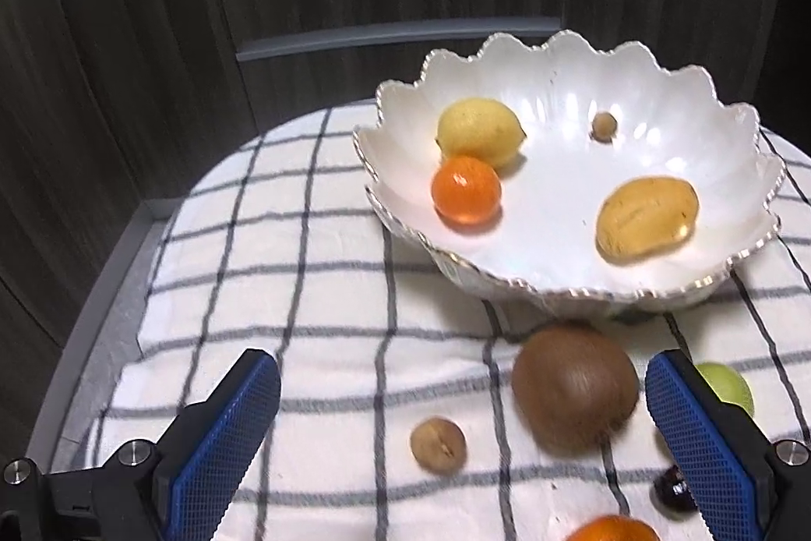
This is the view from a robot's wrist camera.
the small mandarin seen at (466, 189) real width (centimetres): 4.6
camera depth of the small mandarin seen at (466, 189) (centimetres): 30.3
